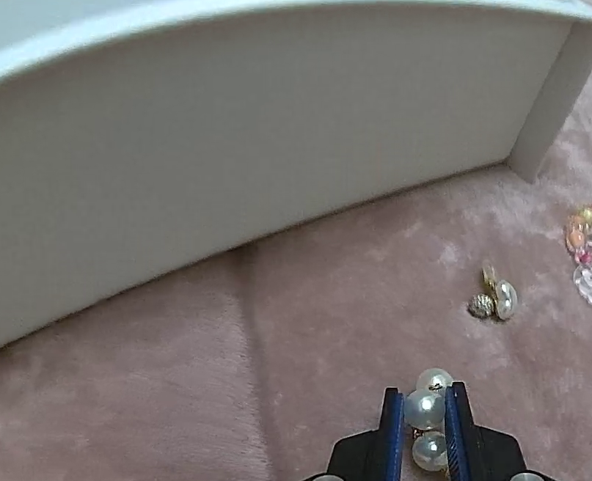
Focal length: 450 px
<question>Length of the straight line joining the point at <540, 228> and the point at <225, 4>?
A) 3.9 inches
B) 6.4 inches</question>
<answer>B) 6.4 inches</answer>
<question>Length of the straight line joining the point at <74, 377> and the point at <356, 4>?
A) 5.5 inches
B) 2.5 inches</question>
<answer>A) 5.5 inches</answer>
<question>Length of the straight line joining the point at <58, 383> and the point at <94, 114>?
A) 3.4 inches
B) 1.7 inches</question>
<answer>A) 3.4 inches</answer>
